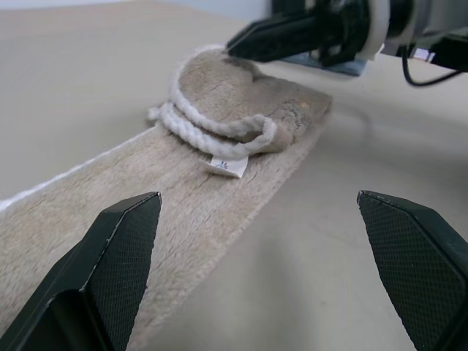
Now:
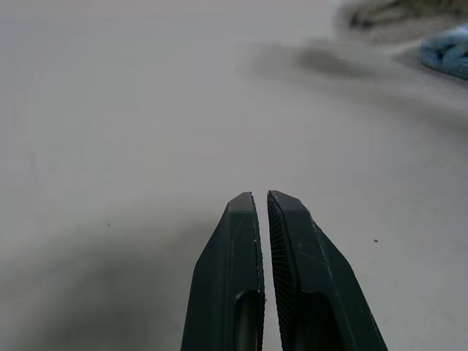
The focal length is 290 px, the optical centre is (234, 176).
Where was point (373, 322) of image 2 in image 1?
on the gripper
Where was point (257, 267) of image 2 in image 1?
on the gripper
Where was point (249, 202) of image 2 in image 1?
on the gripper
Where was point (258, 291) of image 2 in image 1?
on the gripper
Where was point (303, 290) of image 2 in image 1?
on the gripper
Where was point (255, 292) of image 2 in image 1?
on the gripper
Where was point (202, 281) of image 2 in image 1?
on the gripper
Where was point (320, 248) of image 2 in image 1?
on the gripper
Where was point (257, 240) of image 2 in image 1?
on the gripper
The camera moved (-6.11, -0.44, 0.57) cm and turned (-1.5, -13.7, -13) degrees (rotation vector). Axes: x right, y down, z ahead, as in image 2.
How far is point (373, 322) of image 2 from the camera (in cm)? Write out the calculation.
Match in image 1: it moves with the camera, so can't triangulate
Depth by eye ~ 5.7 cm
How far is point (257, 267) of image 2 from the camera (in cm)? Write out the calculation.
Match in image 1: it moves with the camera, so can't triangulate
Depth by eye ~ 6.4 cm
